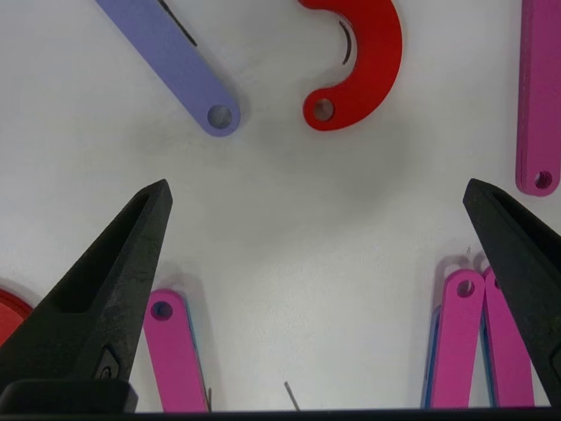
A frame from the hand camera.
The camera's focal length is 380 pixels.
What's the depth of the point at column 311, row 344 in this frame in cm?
19.4
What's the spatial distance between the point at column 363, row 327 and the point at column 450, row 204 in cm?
7.6
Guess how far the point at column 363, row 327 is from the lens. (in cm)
19.4
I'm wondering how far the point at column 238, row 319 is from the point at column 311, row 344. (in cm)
4.0
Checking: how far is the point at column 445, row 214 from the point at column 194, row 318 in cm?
13.4
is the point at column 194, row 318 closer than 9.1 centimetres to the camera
nope
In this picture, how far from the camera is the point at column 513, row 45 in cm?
16.8
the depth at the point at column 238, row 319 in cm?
18.8
